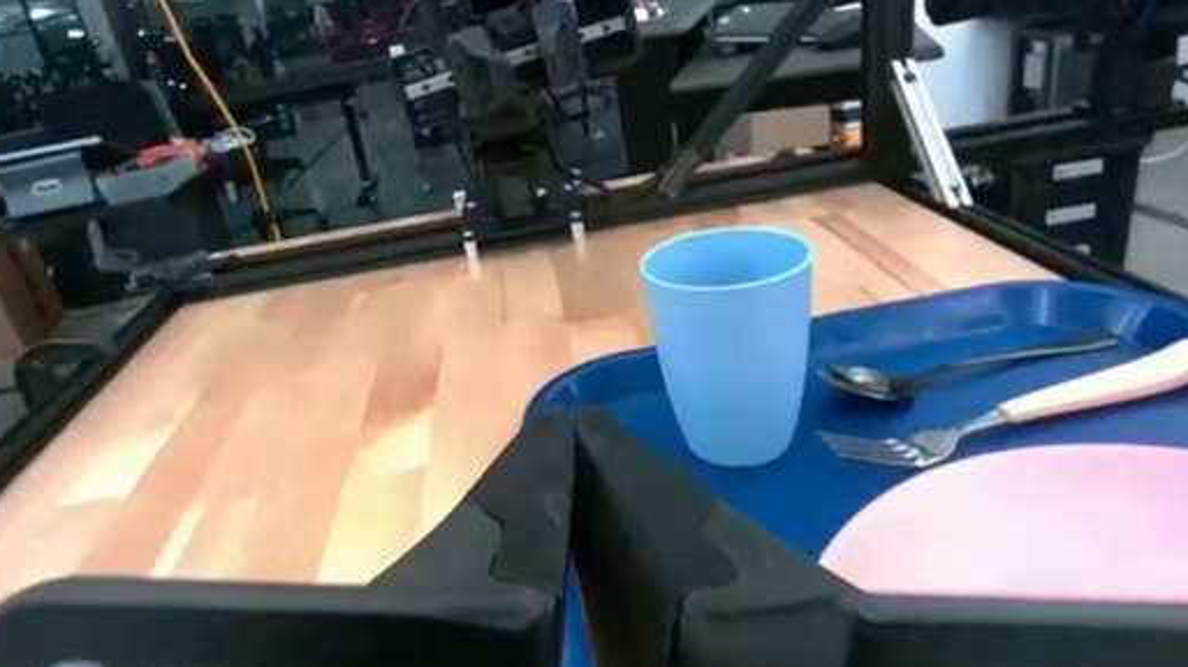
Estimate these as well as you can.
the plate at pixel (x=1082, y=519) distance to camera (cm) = 28.6
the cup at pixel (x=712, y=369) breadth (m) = 0.068
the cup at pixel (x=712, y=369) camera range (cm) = 34.1
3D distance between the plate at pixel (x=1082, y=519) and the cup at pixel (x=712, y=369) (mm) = 149
